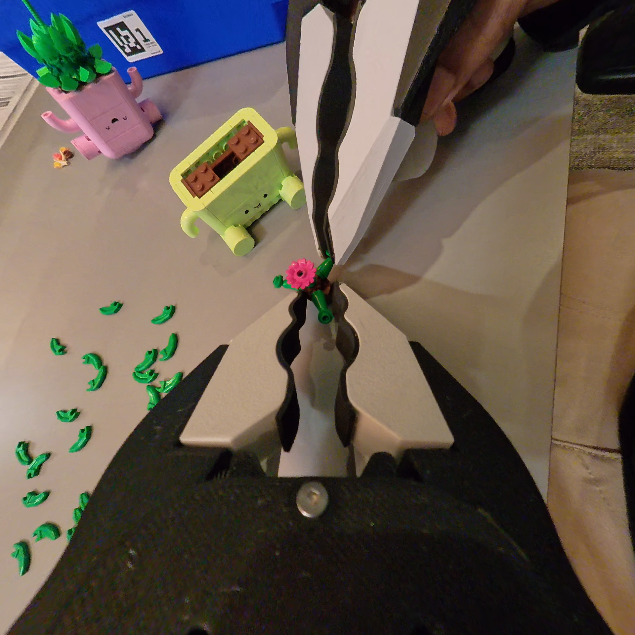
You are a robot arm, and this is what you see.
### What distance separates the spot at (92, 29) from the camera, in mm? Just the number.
226

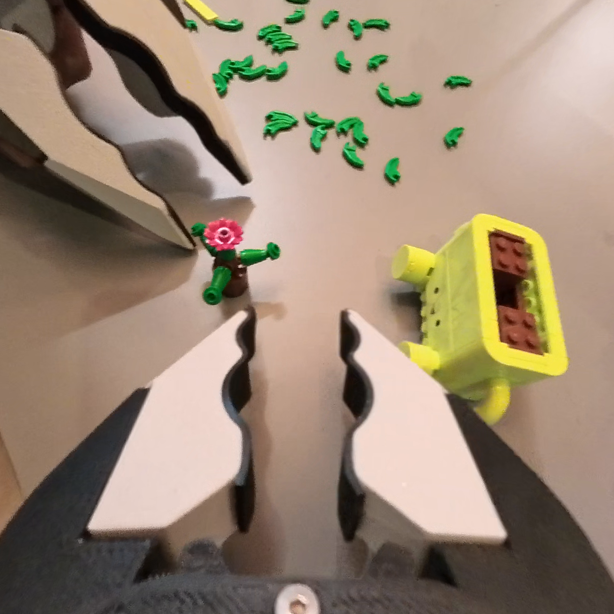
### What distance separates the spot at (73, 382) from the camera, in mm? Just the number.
154

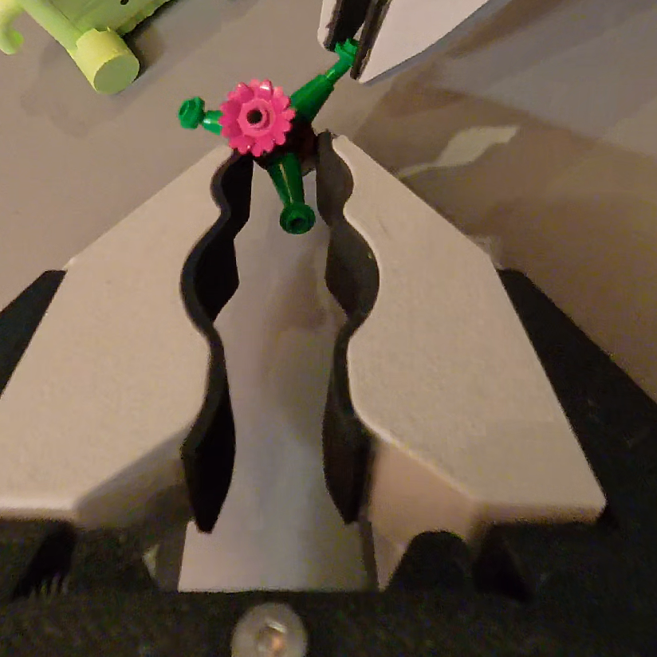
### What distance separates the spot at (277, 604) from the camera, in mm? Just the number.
58

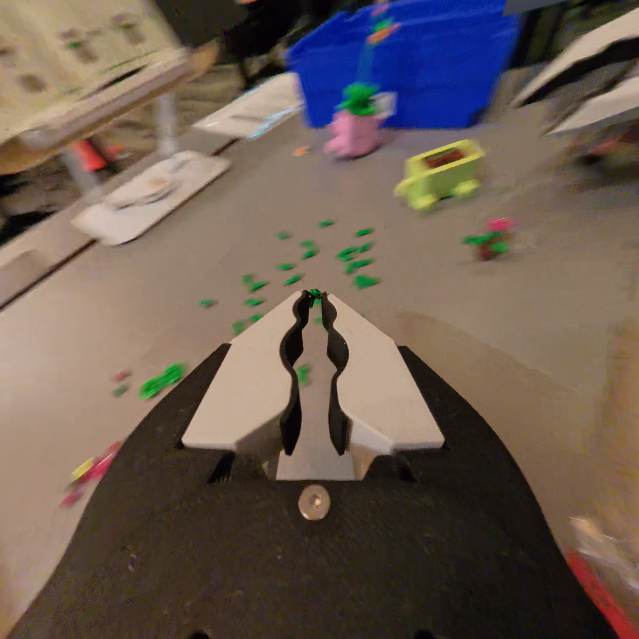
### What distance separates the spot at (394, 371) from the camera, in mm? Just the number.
84

